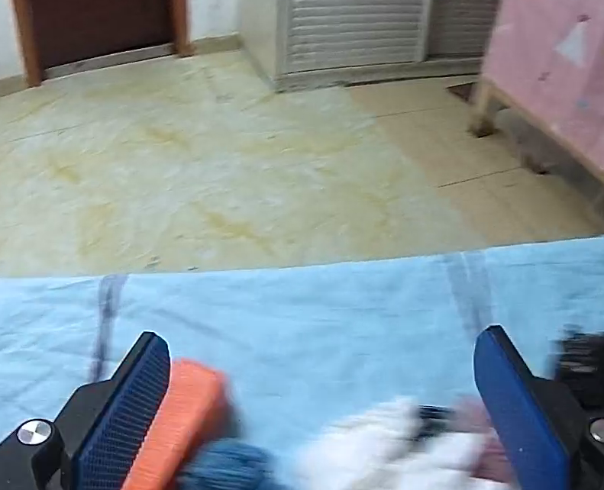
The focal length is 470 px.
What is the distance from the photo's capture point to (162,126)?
179.9cm

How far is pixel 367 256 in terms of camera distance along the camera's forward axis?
1339mm

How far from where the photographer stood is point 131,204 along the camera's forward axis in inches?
57.12

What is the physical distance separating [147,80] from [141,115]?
0.358m

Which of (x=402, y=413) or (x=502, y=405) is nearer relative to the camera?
(x=502, y=405)

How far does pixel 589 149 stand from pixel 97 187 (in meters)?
1.671

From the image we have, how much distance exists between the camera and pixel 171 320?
24.2 cm

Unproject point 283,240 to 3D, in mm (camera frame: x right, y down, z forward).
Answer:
(-53, -12, 1370)

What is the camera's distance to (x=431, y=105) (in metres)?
2.022

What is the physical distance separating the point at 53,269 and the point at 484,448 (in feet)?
4.412

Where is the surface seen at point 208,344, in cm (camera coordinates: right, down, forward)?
(-4.8, 5.1, 23.4)

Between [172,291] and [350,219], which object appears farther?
[350,219]

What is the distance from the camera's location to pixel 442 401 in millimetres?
216

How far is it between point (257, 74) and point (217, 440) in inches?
86.01

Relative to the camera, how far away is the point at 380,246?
136.9 centimetres

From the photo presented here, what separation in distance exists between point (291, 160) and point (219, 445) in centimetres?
152.8

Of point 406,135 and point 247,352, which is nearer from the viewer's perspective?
point 247,352

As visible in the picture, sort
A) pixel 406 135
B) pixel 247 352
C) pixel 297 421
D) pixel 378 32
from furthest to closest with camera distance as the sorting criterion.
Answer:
1. pixel 378 32
2. pixel 406 135
3. pixel 247 352
4. pixel 297 421

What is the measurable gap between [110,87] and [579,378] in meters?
2.277

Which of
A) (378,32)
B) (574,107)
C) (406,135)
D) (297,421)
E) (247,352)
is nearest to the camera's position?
(297,421)

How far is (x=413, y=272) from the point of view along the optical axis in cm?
27.6

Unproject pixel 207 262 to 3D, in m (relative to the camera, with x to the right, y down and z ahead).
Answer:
(-0.264, 0.051, 1.293)

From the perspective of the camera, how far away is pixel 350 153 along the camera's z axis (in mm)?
1706
